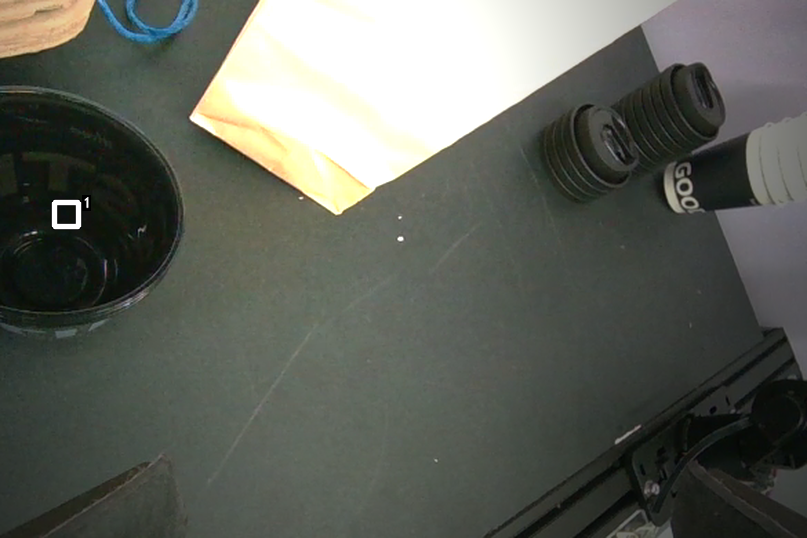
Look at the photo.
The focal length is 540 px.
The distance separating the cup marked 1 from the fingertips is 0.258 m.
